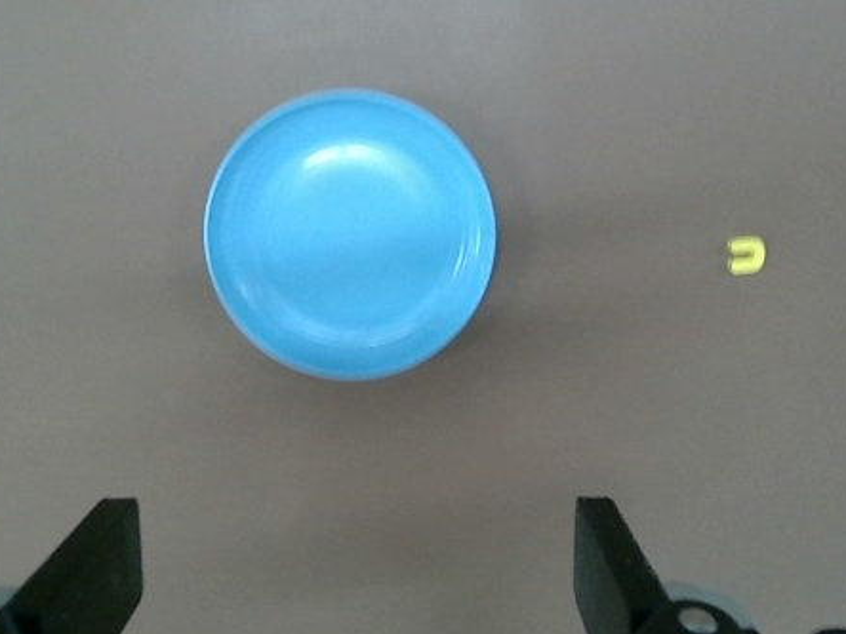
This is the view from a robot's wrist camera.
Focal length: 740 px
Lateral offset direction of the blue plate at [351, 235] relative to the TCP: left or right? Use a full sentence.
Answer: In the photo, the blue plate is found to the left of the gripper.
How far ahead, along the approach direction, is the blue plate from the gripper fingers? (Unit: cm) Use a full sentence.
Answer: Along the gripper's pointing direction, the blue plate lies ahead of the fingertips by 36.2 cm.
